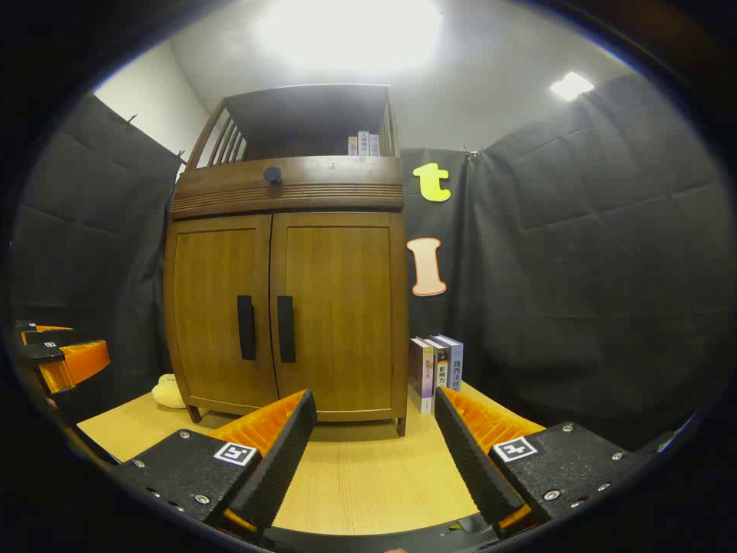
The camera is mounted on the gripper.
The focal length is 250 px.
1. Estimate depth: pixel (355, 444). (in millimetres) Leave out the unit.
502
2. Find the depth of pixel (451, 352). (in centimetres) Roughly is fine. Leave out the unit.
59
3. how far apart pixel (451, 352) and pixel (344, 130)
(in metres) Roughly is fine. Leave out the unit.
0.92
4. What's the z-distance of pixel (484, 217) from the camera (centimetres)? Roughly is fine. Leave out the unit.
104
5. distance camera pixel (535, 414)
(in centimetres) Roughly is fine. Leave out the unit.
61
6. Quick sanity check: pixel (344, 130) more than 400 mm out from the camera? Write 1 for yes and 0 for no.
1
